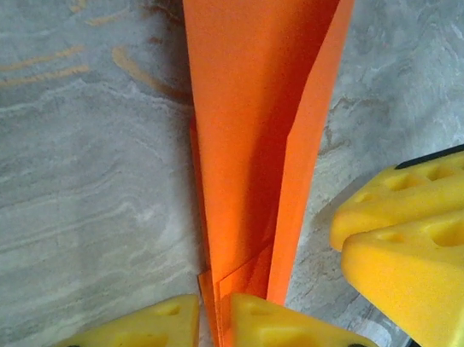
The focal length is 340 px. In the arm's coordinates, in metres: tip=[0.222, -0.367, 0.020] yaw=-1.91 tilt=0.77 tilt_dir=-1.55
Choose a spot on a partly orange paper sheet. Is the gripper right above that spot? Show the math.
Partly orange paper sheet: at (266, 41)
Spot straight below the gripper: (209, 310)
Error right in the image ≈ 0.020 m
Error up in the image ≈ 0.073 m
Image right, in the arm's axes = (cos(yaw), sin(yaw)) = (cos(-1.91), sin(-1.91)) = (-0.333, -0.943)
Image up, in the arm's axes = (-sin(yaw), cos(yaw)) = (0.943, -0.333)
Move = error right × image right + error up × image up = 0.020 × (-0.333, -0.943) + 0.073 × (0.943, -0.333) = (0.062, -0.043) m
Goal = tip + move = (0.222, -0.367) + (0.062, -0.043) = (0.284, -0.410) m
Distance to move = √(0.062² + (-0.043)²) = 0.075 m
Lined up (within 0.02 m)? 0.075 ≥ 0.02, so no
